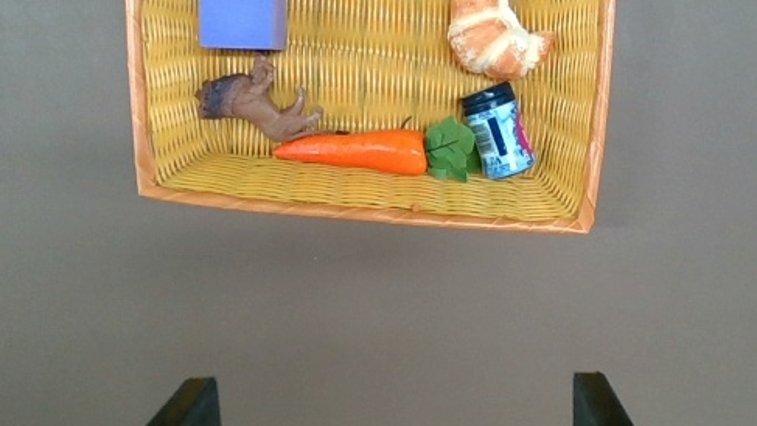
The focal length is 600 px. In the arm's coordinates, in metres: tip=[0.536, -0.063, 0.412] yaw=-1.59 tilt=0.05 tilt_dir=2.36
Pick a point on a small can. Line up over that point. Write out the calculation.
Small can: pixel (491, 114)
Spot straight below the gripper: (436, 167)
Error right in the image ≈ 0.047 m
Error up in the image ≈ 0.048 m
Image right, in the arm's axes = (cos(yaw), sin(yaw)) = (cos(-1.59), sin(-1.59)) = (-0.019, -1.000)
Image up, in the arm's axes = (-sin(yaw), cos(yaw)) = (1.000, -0.019)
Move = error right × image right + error up × image up = 0.047 × (-0.019, -1.000) + 0.048 × (1.000, -0.019) = (0.047, -0.048) m
Target = tip + move = (0.536, -0.063) + (0.047, -0.048) = (0.583, -0.111) m
Length of the move = √(0.047² + (-0.048)²) = 0.067 m
Lined up already (within 0.02 m)? 0.067 ≥ 0.02, so no
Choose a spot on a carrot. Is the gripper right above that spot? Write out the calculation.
Carrot: pixel (395, 153)
Spot straight below the gripper: (436, 167)
Error right in the image ≈ -0.037 m
Error up in the image ≈ 0.013 m
Image right, in the arm's axes = (cos(yaw), sin(yaw)) = (cos(-1.59), sin(-1.59)) = (-0.019, -1.000)
Image up, in the arm's axes = (-sin(yaw), cos(yaw)) = (1.000, -0.019)
Move = error right × image right + error up × image up = -0.037 × (-0.019, -1.000) + 0.013 × (1.000, -0.019) = (0.014, 0.037) m
Target = tip + move = (0.536, -0.063) + (0.014, 0.037) = (0.550, -0.026) m
Length of the move = √(0.014² + 0.037²) = 0.040 m
Lined up (within 0.02 m)? 0.040 ≥ 0.02, so no
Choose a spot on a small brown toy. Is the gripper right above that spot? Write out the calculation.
Small brown toy: pixel (237, 95)
Spot straight below the gripper: (436, 167)
Error right in the image ≈ -0.176 m
Error up in the image ≈ 0.066 m
Image right, in the arm's axes = (cos(yaw), sin(yaw)) = (cos(-1.59), sin(-1.59)) = (-0.019, -1.000)
Image up, in the arm's axes = (-sin(yaw), cos(yaw)) = (1.000, -0.019)
Move = error right × image right + error up × image up = -0.176 × (-0.019, -1.000) + 0.066 × (1.000, -0.019) = (0.069, 0.175) m
Target = tip + move = (0.536, -0.063) + (0.069, 0.175) = (0.605, 0.112) m
Length of the move = √(0.069² + 0.175²) = 0.188 m
Lined up (within 0.02 m)? 0.188 ≥ 0.02, so no
